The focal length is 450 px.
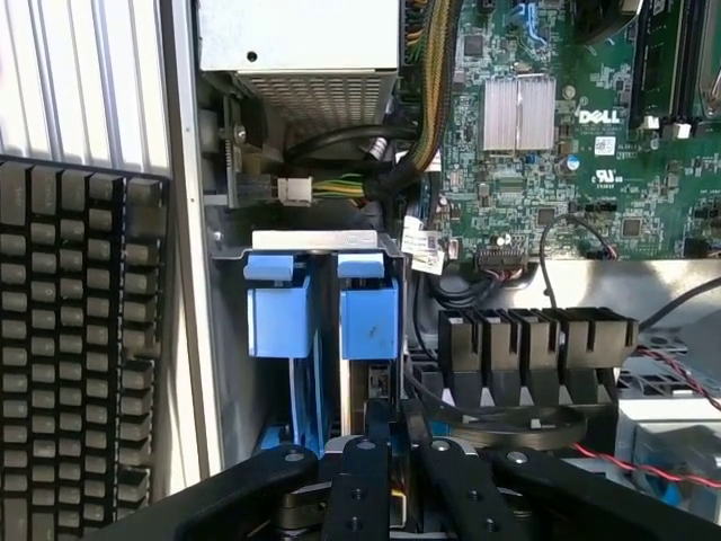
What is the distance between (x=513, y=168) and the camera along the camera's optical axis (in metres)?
0.289

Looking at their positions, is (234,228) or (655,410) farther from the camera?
(655,410)

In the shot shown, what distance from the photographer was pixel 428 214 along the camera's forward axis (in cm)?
24.2

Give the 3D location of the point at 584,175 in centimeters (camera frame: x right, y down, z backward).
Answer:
(14.8, -6.6, -29.0)

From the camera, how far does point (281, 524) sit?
0.094m

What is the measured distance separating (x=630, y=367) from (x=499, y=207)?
0.426 ft

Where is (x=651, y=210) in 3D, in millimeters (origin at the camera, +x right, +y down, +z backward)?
(196, -44, -294)

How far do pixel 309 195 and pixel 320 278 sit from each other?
0.146 ft

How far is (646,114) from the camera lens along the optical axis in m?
0.269

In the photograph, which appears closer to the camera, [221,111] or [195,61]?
[195,61]

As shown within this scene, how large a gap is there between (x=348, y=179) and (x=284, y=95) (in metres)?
0.062

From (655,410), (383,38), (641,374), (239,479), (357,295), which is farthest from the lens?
(641,374)

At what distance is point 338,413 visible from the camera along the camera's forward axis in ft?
0.761

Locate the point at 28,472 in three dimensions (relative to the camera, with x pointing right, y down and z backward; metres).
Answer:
(-0.238, 0.142, -0.315)

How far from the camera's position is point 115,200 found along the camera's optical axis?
281 millimetres

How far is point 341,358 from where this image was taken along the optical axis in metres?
0.168

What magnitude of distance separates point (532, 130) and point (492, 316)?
12.1 centimetres

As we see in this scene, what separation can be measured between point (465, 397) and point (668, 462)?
3.75 inches

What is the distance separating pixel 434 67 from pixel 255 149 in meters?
0.090

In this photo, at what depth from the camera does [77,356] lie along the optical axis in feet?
0.983

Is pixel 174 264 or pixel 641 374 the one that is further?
pixel 174 264

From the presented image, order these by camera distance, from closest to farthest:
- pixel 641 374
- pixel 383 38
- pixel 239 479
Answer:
1. pixel 239 479
2. pixel 383 38
3. pixel 641 374

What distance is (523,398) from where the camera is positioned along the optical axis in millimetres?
232
